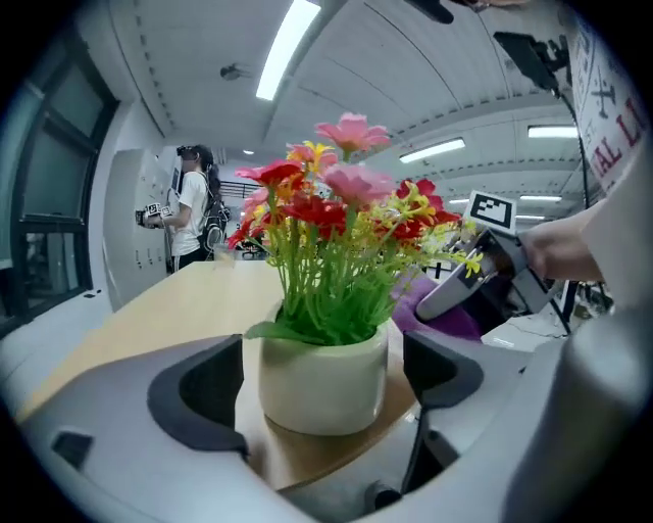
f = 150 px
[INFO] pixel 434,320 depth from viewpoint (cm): 14.8
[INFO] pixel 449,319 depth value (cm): 14.0
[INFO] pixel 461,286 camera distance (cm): 12.8
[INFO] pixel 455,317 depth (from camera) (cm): 13.8
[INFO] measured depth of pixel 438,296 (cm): 14.3
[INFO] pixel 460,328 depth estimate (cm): 13.4
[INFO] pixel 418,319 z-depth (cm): 15.7
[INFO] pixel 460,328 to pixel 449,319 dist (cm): 1.9
